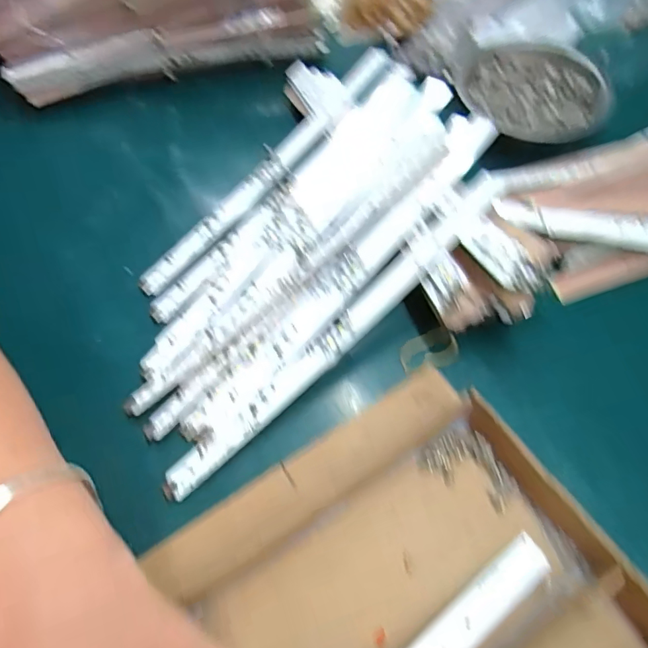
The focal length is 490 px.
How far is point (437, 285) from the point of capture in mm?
308

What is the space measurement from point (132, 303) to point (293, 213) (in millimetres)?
136

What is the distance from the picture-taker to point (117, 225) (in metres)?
0.400

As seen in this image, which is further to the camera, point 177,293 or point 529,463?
point 177,293

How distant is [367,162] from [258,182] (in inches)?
3.61

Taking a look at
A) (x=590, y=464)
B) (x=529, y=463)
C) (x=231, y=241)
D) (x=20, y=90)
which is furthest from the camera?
(x=20, y=90)

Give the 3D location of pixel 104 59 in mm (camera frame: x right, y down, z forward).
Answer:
(-201, -242, 444)

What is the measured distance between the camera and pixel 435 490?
0.287 metres

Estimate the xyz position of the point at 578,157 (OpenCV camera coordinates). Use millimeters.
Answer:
(208, -137, 397)

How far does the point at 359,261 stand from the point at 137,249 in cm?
18.2

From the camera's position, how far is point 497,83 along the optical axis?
0.433 metres

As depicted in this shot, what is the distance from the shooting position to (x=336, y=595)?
0.263m

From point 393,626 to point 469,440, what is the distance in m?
0.110

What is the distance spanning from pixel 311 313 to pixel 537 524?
0.603 ft

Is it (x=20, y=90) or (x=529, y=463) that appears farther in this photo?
(x=20, y=90)

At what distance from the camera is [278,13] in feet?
1.496

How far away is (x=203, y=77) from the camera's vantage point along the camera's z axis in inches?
19.14

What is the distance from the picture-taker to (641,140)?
1.356 feet

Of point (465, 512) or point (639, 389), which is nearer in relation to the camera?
point (465, 512)

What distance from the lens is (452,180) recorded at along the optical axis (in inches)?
13.11

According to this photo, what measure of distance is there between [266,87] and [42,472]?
1.414ft

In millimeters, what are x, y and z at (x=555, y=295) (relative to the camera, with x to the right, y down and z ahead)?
(167, -20, 351)

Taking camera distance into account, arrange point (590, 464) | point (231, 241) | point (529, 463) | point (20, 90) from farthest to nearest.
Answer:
point (20, 90), point (231, 241), point (590, 464), point (529, 463)
